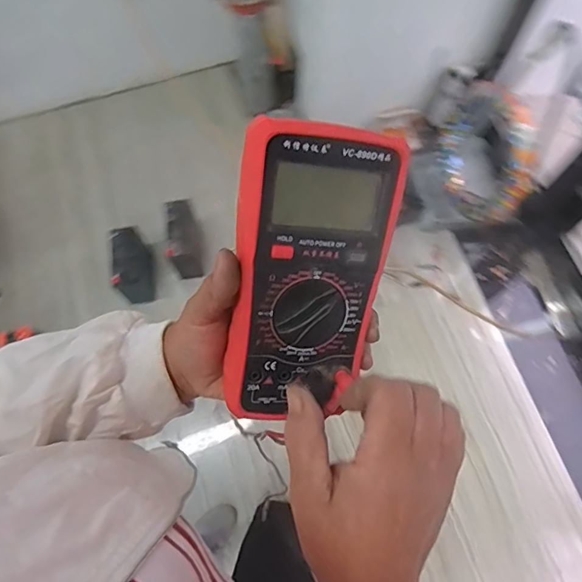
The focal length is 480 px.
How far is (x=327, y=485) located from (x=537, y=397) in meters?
1.429

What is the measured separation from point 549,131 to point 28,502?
52.78 inches

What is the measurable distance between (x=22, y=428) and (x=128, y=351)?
0.083 metres

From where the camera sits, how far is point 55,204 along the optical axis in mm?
1779

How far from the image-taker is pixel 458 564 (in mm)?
1202

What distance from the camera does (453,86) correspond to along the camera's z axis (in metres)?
1.529

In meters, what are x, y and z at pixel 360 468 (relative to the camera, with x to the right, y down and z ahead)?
(0.035, 0.090, 0.241)

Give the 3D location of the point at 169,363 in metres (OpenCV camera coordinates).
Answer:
(-0.083, 0.050, 0.329)

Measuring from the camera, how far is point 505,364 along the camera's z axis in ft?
4.741

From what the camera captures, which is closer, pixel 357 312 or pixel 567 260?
pixel 357 312

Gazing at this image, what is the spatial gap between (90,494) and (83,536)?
26 millimetres

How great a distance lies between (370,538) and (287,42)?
62.06 inches

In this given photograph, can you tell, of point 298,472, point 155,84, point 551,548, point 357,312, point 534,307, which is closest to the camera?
point 298,472

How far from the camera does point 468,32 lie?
156.6 cm

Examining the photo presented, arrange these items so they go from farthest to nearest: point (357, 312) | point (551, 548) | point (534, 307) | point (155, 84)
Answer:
point (155, 84) → point (534, 307) → point (551, 548) → point (357, 312)

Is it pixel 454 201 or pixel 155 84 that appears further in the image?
pixel 155 84

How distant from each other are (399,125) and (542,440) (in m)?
1.086

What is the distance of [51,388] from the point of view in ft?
1.049

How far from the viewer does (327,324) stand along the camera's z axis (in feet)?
0.973

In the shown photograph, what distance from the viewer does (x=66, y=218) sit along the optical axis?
5.925ft

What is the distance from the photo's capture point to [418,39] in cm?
159.3

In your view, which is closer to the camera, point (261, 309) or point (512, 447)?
point (261, 309)

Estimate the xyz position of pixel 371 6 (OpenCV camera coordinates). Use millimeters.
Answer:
(255, -901, 1527)
